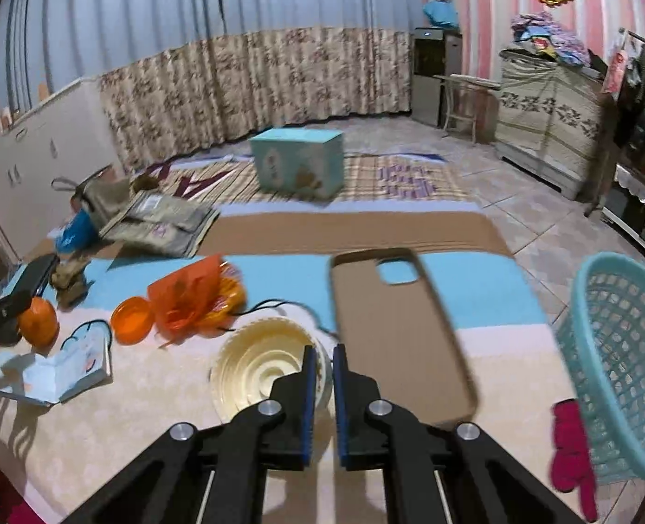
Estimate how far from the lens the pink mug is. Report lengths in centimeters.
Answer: I'd need a view that shows the pink mug, and this one doesn't.
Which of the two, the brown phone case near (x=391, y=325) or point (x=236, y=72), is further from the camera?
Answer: point (x=236, y=72)
